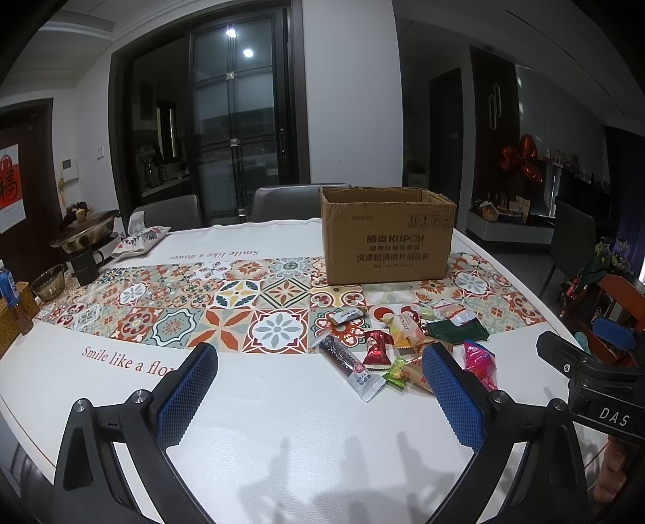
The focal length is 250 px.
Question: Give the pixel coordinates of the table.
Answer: (282, 423)

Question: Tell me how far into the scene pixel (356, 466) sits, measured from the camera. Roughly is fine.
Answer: 17 cm.

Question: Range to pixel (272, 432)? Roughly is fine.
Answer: 21 cm.

